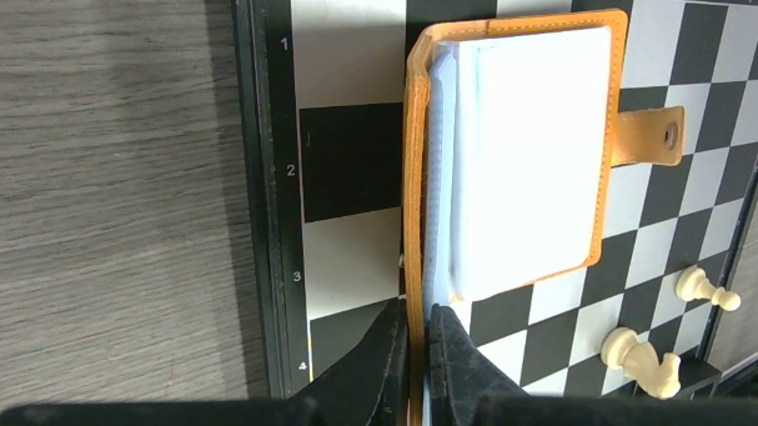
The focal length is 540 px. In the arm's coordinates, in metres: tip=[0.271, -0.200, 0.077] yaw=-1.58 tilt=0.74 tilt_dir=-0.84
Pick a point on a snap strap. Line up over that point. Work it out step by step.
Snap strap: at (651, 134)
Where the gripper would land: (342, 258)
Gap right in the image: about 0.118 m
Gap up in the image: about 0.035 m
Image right, in the arm's axes = (cos(yaw), sin(yaw)) = (cos(-1.58), sin(-1.58)) = (-0.009, -1.000)
Image up, in the arm's axes = (-sin(yaw), cos(yaw)) = (1.000, -0.009)
Move = gap right * image right + gap up * image up = 0.118 * (-0.009, -1.000) + 0.035 * (1.000, -0.009) = (0.034, -0.118) m
Goal = tip + move = (0.271, -0.200) + (0.034, -0.118) = (0.305, -0.318) m
Distance to move = sqrt(0.034^2 + (-0.118)^2) = 0.123 m
Lined up already (within 0.02 m)? 0.123 >= 0.02, so no
